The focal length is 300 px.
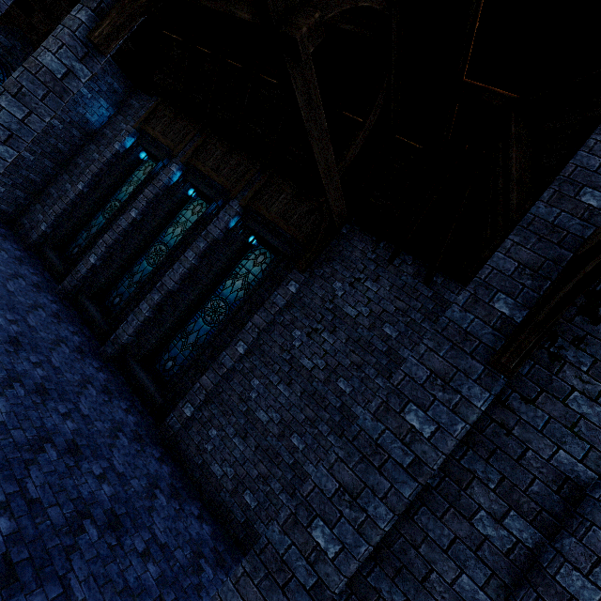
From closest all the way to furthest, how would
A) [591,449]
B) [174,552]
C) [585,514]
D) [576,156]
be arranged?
[585,514], [591,449], [576,156], [174,552]

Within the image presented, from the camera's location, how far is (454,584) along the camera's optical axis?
9.31ft

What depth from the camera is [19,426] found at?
502cm

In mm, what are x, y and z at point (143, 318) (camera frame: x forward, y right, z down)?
(8383, -4388, 511)

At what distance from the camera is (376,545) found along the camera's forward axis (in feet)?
9.45

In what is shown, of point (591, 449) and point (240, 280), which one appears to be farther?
point (240, 280)

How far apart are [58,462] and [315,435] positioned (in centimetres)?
454

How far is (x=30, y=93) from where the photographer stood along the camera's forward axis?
423cm

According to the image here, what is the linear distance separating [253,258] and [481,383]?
21.9 feet

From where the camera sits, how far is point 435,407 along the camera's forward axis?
9.95ft

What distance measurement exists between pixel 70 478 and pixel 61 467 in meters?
0.25

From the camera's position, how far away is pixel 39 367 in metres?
6.45

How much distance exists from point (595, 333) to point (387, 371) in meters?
3.65

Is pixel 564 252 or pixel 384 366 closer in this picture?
pixel 564 252

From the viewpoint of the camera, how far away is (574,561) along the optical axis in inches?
96.9

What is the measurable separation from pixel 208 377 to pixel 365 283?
442 centimetres

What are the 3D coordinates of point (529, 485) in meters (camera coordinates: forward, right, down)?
(2.89, 2.20, 1.78)

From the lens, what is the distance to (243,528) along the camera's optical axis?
623 centimetres

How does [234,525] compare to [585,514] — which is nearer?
[585,514]

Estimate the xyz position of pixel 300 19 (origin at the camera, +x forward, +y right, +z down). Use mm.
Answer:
(3186, 5, -2981)

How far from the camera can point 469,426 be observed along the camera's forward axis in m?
2.94

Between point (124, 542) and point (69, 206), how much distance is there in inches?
431

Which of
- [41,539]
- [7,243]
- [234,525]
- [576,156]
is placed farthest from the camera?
[7,243]
